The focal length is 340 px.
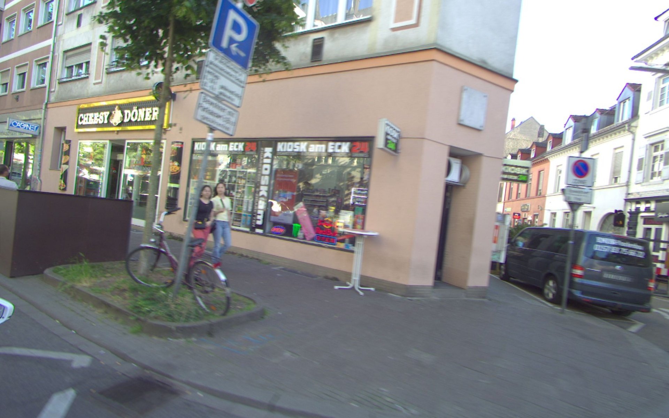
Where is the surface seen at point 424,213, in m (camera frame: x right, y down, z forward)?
(1.67, -0.09, 6.47)

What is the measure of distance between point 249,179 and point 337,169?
180 inches

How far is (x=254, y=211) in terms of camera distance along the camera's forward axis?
856 cm

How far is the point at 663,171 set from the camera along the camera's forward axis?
1767 cm

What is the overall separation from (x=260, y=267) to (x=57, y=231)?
11.7 ft

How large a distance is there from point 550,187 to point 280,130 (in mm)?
29364

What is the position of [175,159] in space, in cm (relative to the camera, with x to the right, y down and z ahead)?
(-471, -166, 1008)

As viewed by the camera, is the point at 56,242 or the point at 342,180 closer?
the point at 56,242

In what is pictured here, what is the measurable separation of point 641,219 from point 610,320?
51.1 feet

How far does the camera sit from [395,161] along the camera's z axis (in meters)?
6.66

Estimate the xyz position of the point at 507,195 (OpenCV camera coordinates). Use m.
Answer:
(19.92, -2.52, 39.82)

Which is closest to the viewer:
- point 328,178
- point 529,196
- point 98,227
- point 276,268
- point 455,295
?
point 98,227

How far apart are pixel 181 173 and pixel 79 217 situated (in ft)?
15.0

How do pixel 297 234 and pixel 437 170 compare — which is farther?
pixel 297 234

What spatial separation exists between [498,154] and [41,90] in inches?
762

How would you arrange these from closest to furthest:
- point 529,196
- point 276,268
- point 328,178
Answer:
1. point 276,268
2. point 328,178
3. point 529,196

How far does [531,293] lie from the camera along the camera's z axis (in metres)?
9.78

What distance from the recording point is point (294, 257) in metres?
7.79

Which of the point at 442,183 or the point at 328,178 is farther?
the point at 328,178

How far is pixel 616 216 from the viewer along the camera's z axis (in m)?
19.9

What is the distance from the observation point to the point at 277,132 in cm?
825

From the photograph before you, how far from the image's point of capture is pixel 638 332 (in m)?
6.99

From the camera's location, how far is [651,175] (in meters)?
18.8
